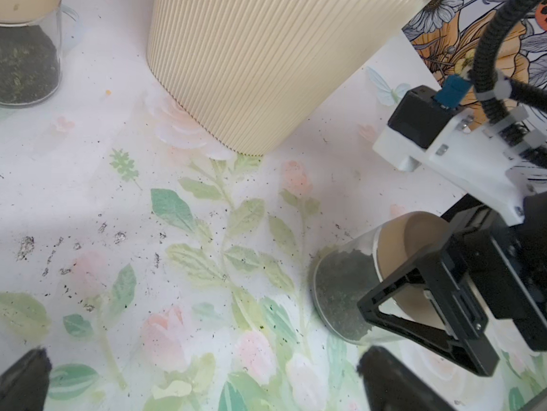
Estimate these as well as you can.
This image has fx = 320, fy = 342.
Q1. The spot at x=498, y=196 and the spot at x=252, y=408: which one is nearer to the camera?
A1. The spot at x=498, y=196.

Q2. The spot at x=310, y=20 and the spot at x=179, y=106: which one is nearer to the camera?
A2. The spot at x=310, y=20.

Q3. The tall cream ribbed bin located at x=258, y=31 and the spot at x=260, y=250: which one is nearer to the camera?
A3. The tall cream ribbed bin located at x=258, y=31.

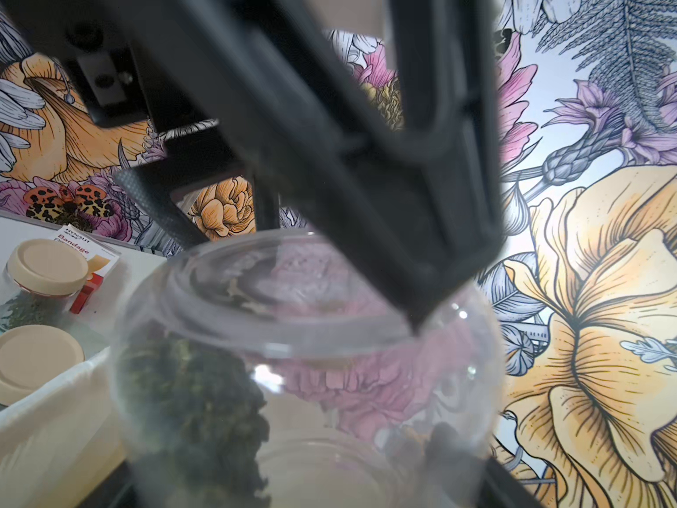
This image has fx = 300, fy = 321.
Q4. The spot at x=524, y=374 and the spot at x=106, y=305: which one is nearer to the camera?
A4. The spot at x=524, y=374.

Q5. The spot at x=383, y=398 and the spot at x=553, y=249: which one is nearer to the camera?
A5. The spot at x=383, y=398.

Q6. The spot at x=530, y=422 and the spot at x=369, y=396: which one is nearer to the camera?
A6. The spot at x=369, y=396.

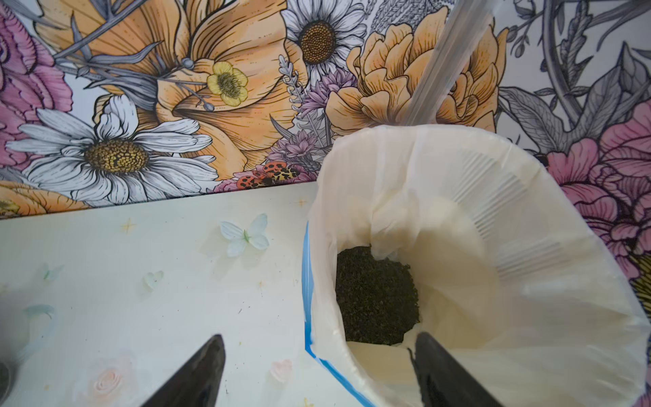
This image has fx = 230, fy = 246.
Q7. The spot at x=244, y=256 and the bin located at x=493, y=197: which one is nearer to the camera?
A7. The bin located at x=493, y=197.

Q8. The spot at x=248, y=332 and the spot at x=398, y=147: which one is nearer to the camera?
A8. The spot at x=398, y=147.

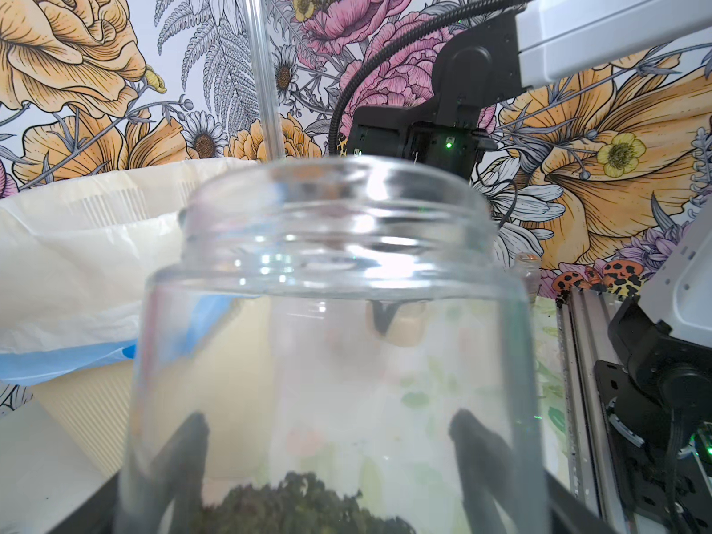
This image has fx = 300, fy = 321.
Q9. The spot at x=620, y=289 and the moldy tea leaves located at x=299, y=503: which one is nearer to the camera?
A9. The moldy tea leaves located at x=299, y=503.

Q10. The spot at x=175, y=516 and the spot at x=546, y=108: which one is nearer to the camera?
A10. The spot at x=175, y=516.

